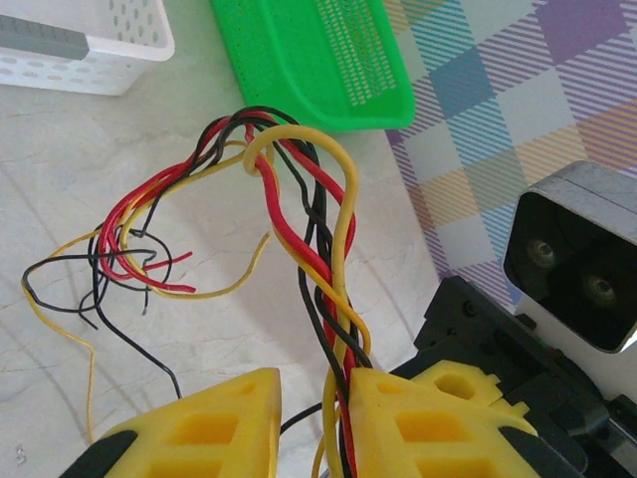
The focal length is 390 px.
Does the gap between the lens and the spot at (254, 73) exceed 300 mm?
Answer: yes
Estimate how far from the lens the spot at (159, 380) is.
Answer: Depth: 304 mm.
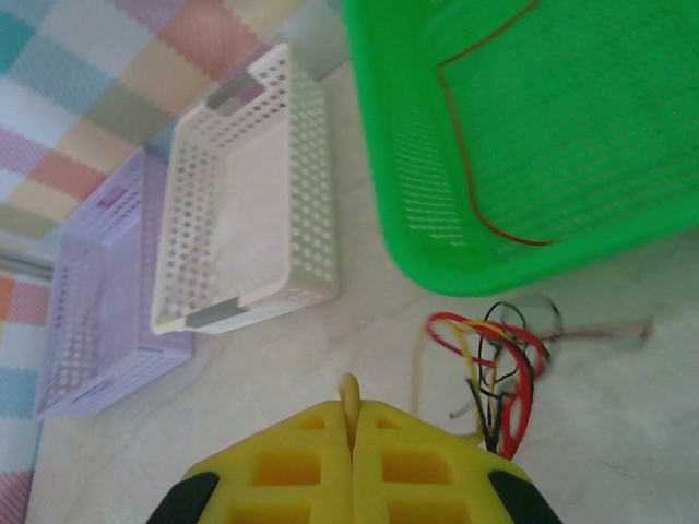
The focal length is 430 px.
Does the gap between the lens and the spot at (521, 280) exceed 500 mm?
Answer: no
Estimate how far from the lens the spot at (654, 147) is.
Answer: Depth: 291 mm.
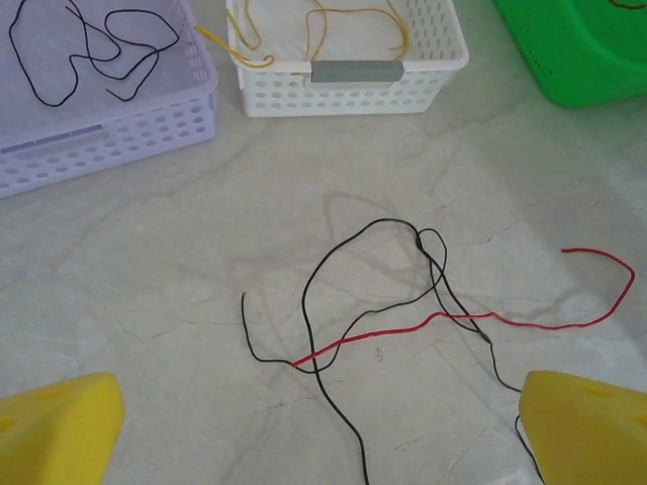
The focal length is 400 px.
Does the gap between the lens and the spot at (273, 83) exceed 180 mm?
Answer: yes
Estimate how far from the lens the spot at (410, 72) is.
Answer: Depth: 346 mm.
